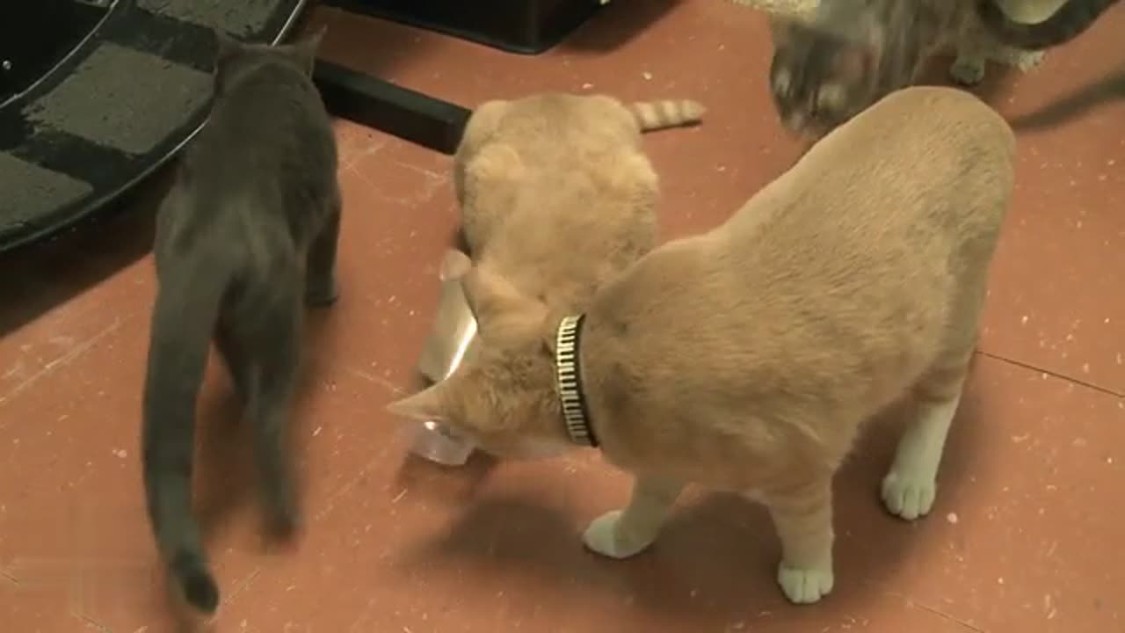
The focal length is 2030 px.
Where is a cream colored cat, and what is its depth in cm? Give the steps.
Position in the image: (772, 335)
Endpoints: (497, 452), (1011, 191)
Size in pixels = √((1011 - 497)² + (452 - 191)²) = 576 px
Physical size ≈ 36.8 cm
Distance = focal length · physical size / size in pixels = 2030 · 36.8 / 576 = 129.7 cm
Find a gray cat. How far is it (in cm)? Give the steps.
Position in the image: (237, 283)
Endpoints: (188, 598), (278, 48)
Size in pixels = √((278 - 188)² + (598 - 48)²) = 557 px
Physical size ≈ 39.1 cm
Distance = focal length · physical size / size in pixels = 2030 · 39.1 / 557 = 142.5 cm
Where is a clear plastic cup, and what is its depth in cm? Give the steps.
Position in the image: (446, 360)
Endpoints: (438, 462), (456, 252)
Size in pixels = √((456 - 438)² + (462 - 252)²) = 211 px
Physical size ≈ 16.1 cm
Distance = focal length · physical size / size in pixels = 2030 · 16.1 / 211 = 154.9 cm
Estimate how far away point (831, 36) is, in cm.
169.2
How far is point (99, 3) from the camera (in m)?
1.808
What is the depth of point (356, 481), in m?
1.513
